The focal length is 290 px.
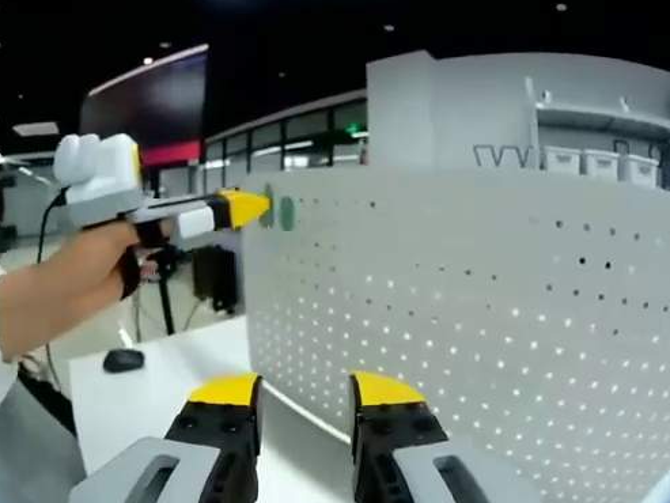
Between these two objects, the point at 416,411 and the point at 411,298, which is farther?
the point at 411,298

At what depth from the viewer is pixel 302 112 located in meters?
4.21

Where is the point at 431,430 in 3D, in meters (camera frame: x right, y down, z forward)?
(0.028, 0.050, 0.067)

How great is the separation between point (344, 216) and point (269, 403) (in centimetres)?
34.0

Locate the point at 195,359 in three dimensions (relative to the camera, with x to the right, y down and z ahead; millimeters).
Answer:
(-291, 234, 528)

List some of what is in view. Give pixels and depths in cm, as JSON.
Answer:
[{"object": "counter", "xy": [158, 375], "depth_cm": 44.5}, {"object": "perforated plate", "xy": [504, 326], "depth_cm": 21.3}]

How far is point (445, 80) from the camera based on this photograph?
239.6 cm

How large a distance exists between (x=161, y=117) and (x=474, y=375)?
0.86 metres

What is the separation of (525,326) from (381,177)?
7.64 inches

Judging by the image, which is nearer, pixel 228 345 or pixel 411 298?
pixel 411 298

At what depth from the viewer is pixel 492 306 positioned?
219mm

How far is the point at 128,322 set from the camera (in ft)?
7.07

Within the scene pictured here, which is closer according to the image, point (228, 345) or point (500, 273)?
point (500, 273)

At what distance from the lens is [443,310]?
0.821 feet

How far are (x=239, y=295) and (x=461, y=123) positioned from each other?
2718mm

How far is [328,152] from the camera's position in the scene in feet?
13.49

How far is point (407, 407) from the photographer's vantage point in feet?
0.26

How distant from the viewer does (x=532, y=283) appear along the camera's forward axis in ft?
0.64
